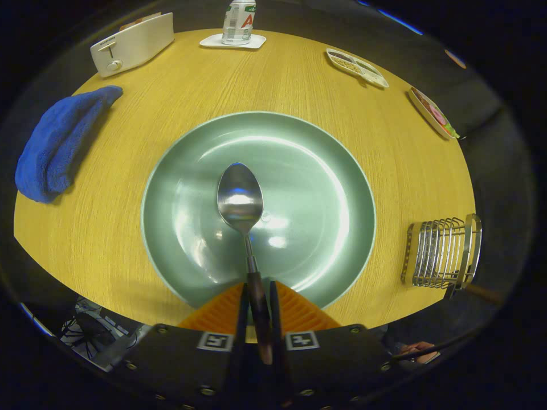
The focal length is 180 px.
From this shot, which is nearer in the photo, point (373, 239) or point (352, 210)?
point (373, 239)

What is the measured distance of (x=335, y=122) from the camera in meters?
0.22

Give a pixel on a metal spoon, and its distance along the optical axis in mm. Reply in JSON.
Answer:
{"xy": [241, 200], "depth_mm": 147}

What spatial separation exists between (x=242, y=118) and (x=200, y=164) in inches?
2.45

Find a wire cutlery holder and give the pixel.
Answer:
(440,252)

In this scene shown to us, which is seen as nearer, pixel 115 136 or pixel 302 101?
pixel 115 136

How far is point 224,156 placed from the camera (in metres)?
0.16

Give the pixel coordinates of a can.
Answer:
(239, 22)

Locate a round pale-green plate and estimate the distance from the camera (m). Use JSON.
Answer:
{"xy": [326, 171], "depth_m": 0.175}

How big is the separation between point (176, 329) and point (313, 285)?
12.3cm

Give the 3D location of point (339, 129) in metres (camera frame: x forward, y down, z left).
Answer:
(0.214, -0.115, -0.089)

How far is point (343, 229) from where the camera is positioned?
0.17 meters

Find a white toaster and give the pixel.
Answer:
(133, 45)

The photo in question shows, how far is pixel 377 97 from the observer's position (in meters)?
0.27

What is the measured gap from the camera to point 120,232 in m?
0.13

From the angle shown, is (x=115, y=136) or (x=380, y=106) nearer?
(x=115, y=136)

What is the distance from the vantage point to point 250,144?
0.16 metres

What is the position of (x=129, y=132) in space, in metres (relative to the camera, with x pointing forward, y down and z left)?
(0.150, -0.102, 0.171)

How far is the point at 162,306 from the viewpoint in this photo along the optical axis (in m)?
0.12

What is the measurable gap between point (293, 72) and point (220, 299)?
1.197ft

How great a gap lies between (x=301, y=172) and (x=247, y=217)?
0.07 m

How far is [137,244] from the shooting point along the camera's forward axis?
129mm

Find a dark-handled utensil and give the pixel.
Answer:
(491, 297)
